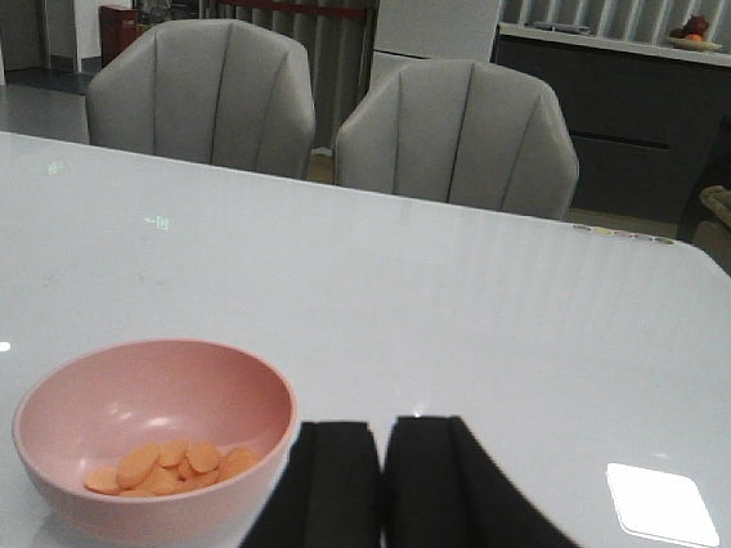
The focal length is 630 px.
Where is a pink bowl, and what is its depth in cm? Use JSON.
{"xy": [129, 395], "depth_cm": 37.1}
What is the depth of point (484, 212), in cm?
89.0
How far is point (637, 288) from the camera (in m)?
0.703
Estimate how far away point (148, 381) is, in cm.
37.7
